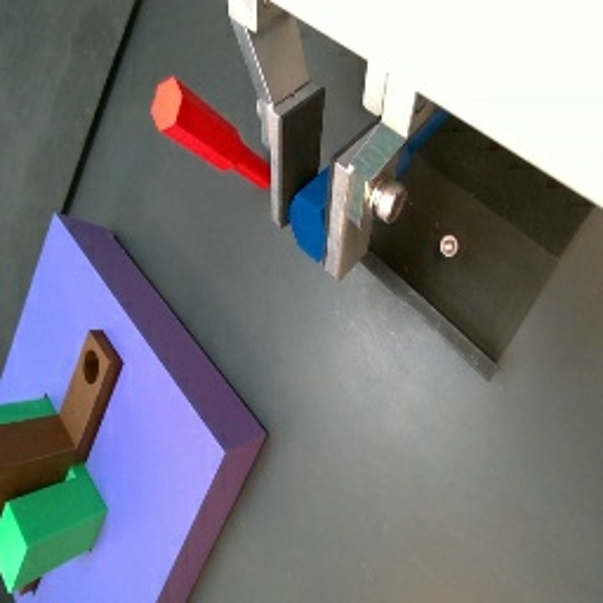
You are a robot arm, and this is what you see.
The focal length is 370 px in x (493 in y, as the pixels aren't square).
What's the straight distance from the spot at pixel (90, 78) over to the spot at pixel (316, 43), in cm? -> ~23.9 cm.
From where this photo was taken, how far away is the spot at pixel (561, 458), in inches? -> ~7.6 in.
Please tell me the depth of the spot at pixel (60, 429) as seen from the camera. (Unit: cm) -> ~27.7 cm.
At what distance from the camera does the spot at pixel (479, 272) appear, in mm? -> ~208 mm.
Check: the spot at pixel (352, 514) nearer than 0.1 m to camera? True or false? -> False.
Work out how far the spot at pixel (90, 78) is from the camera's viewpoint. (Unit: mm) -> ~362 mm.
